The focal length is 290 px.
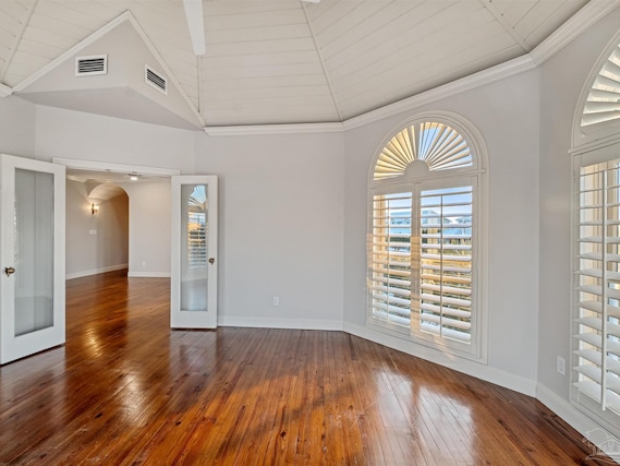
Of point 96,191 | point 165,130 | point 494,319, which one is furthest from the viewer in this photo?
point 96,191

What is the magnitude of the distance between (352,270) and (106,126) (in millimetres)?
3812

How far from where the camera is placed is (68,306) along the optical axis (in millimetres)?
5089

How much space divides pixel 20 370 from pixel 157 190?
6500 millimetres

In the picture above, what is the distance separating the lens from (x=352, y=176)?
3.97 m

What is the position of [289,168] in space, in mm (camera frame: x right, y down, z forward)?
(-315, -937, 4157)

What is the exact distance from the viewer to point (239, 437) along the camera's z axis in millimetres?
1942

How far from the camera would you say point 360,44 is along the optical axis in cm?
298

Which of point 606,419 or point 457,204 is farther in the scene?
point 457,204

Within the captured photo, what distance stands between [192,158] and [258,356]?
9.74ft

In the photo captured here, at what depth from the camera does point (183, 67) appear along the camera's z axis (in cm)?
337

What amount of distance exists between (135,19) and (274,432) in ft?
13.2

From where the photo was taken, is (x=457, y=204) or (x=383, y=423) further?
(x=457, y=204)

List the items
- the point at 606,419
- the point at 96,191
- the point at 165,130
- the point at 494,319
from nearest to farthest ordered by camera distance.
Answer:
1. the point at 606,419
2. the point at 494,319
3. the point at 165,130
4. the point at 96,191

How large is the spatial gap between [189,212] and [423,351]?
11.7ft

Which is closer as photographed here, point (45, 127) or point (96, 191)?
point (45, 127)

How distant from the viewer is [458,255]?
297 centimetres

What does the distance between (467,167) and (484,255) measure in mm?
879

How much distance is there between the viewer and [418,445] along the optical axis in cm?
195

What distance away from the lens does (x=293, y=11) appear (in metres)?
2.81

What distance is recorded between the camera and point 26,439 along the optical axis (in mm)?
1840

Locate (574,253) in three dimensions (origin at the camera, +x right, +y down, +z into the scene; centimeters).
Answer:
(194, 15, 222)

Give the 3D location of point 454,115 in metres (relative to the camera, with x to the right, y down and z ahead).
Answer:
(1.48, -1.21, 3.03)
